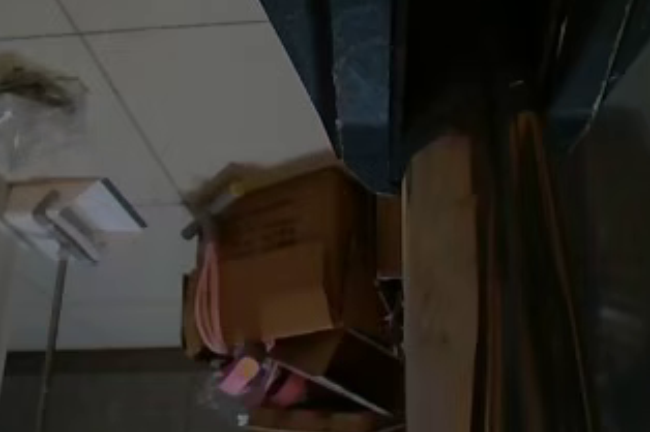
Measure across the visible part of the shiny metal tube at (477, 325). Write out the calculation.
Real span ≈ 1.5 cm
Endpoints: (405, 335), (574, 313)
Span in pixels = √((574 - 405)² + (335 - 313)²) = 170 px
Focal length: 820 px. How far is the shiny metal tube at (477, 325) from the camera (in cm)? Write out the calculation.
Distance = focal length · real span / span in pixels = 820 · 1.5 / 170 = 7.2 cm
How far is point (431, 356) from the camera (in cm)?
7.4
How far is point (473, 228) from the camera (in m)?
0.07
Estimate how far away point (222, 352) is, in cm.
155.5
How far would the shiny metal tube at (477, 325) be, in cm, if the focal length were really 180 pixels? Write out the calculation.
Distance = focal length · real span / span in pixels = 180 · 1.5 / 170 = 1.6 cm
